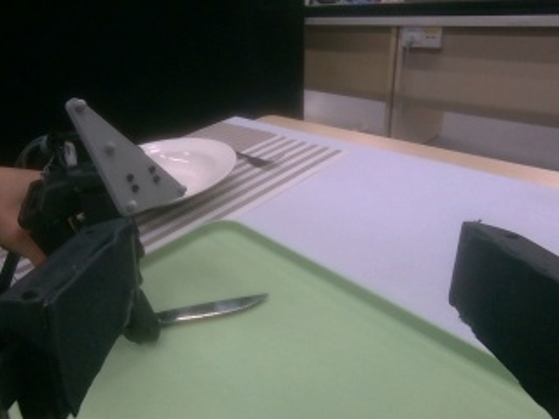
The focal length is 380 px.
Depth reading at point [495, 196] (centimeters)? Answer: 46.0
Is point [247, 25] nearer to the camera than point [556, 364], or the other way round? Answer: point [556, 364]
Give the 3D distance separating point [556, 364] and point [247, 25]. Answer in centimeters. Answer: 113.0
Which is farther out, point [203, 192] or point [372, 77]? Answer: point [372, 77]
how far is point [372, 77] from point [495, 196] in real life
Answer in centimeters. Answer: 103.8
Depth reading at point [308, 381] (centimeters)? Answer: 25.8
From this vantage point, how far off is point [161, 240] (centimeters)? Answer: 42.0
